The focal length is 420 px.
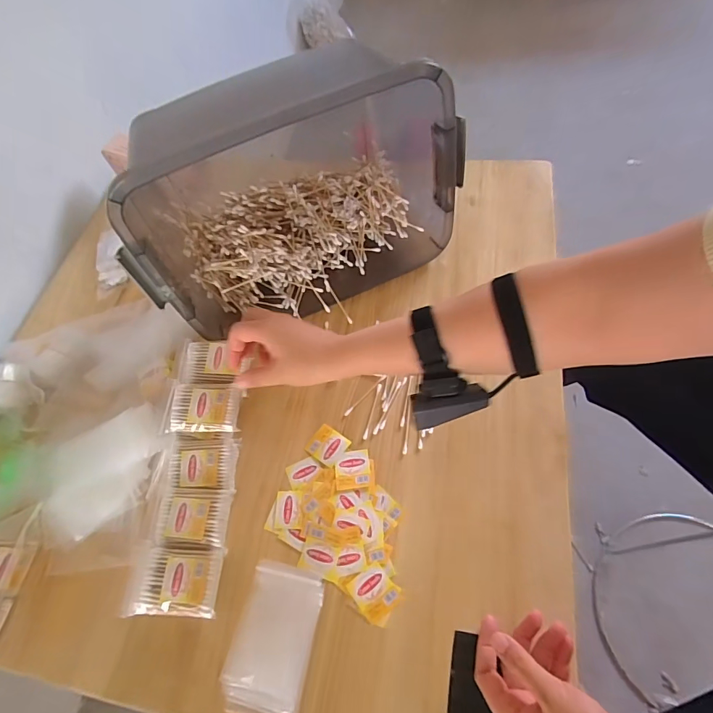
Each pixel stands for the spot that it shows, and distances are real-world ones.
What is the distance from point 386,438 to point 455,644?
206 millimetres

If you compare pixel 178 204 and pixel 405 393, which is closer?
pixel 405 393

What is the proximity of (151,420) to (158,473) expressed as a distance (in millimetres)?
74

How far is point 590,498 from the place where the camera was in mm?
903

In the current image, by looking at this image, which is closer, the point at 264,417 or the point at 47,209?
the point at 264,417

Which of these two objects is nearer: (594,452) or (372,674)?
(372,674)

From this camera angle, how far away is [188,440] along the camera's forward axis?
0.476 metres

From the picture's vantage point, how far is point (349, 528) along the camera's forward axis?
437mm

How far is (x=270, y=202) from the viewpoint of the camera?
1.966 feet

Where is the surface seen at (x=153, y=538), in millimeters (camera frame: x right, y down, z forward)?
(-212, 190, 434)

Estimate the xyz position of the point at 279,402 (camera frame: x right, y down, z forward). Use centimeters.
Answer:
(-9.8, 5.8, 52.6)

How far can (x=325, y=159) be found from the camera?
0.693 metres

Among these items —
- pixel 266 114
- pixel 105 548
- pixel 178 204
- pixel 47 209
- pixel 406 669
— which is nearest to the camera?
pixel 406 669

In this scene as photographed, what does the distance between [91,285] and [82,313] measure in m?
0.048

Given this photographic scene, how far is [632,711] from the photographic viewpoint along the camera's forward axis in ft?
2.314

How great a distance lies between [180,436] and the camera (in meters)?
0.479

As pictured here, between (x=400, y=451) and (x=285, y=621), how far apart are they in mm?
204

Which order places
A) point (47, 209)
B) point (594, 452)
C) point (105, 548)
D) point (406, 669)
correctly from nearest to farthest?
1. point (406, 669)
2. point (105, 548)
3. point (47, 209)
4. point (594, 452)

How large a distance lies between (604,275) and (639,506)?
2.685ft

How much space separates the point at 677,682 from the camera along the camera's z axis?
2.364ft

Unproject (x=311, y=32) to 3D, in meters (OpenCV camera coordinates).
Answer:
(-0.196, -1.430, 1.831)

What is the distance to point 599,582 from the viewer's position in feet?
2.689

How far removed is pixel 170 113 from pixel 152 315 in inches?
9.99
